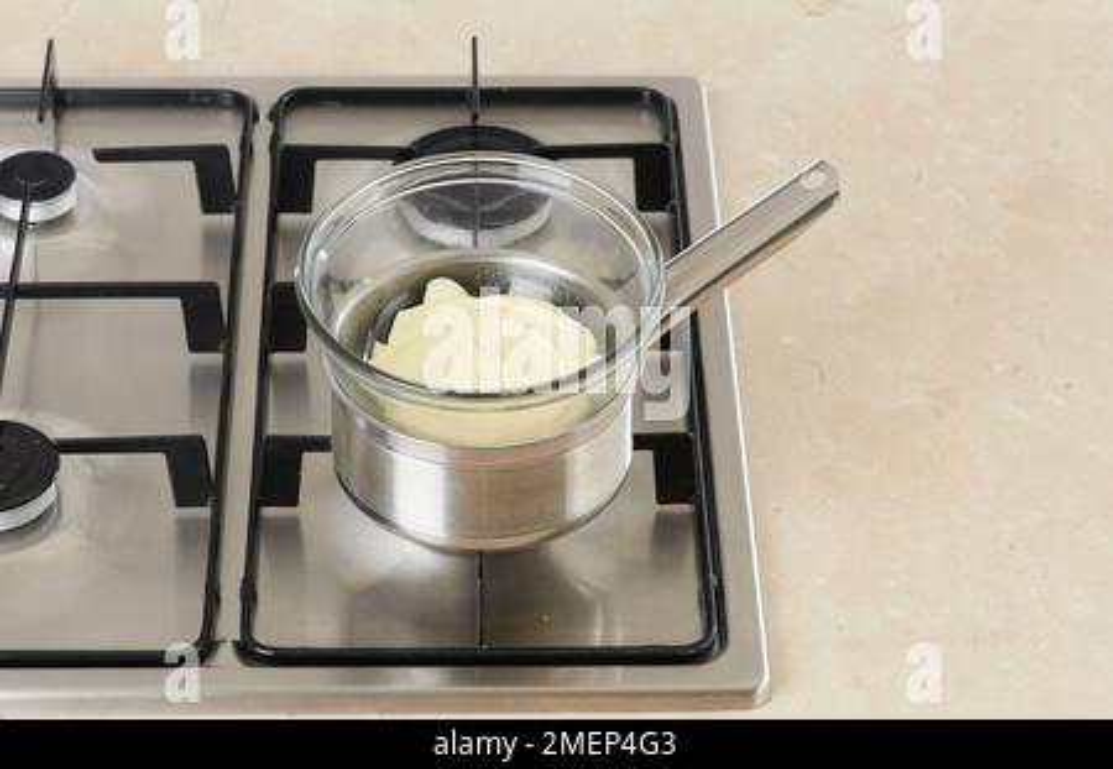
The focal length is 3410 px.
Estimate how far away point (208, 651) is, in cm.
179.4
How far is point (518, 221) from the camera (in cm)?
196.6
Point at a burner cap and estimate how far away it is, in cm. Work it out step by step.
Pixel: (476, 201)
Edge pixels: (411, 147), (547, 218)
Span in pixels = sqrt((547 - 411)^2 + (218 - 147)^2) = 153 px
Actual span ≈ 8.9 cm
Distance from the camera = focal length * actual span / span in pixels = 3410 * 8.9 / 153 = 198.4 cm
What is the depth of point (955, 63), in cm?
218.7
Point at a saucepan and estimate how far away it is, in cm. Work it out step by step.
Pixel: (508, 255)
Edge pixels: (335, 448), (824, 161)
Span in pixels = sqrt((824 - 335)^2 + (448 - 161)^2) = 567 px
Actual span ≈ 30.6 cm
Distance from the camera = focal length * actual span / span in pixels = 3410 * 30.6 / 567 = 184.0 cm
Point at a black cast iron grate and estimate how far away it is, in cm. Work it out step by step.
Pixel: (293, 342)
Edge pixels: (446, 90), (500, 663)
Span in pixels = sqrt((500 - 446)^2 + (663 - 90)^2) = 576 px
Actual span ≈ 32.8 cm
Distance from the camera = focal length * actual span / span in pixels = 3410 * 32.8 / 576 = 194.2 cm
